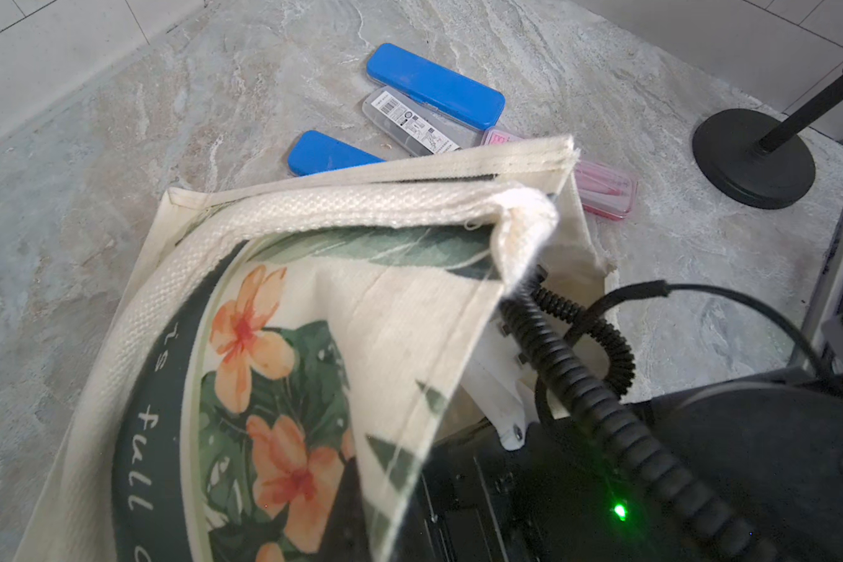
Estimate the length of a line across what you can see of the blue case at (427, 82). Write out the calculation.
Real size ≈ 16.0 cm
Endpoints: (371, 56), (500, 116)
Apparent size = √((500 - 371)² + (116 - 56)²) = 142 px
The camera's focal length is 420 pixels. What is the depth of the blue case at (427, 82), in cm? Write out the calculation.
Distance from the camera = focal length × real size / apparent size = 420 × 16.0 / 142 = 47.3 cm
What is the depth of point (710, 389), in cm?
9.1
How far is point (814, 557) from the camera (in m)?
0.074
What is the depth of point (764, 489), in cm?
8.0
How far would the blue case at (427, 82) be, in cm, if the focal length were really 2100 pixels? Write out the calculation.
Distance from the camera = focal length × real size / apparent size = 2100 × 16.0 / 142 = 236.6 cm
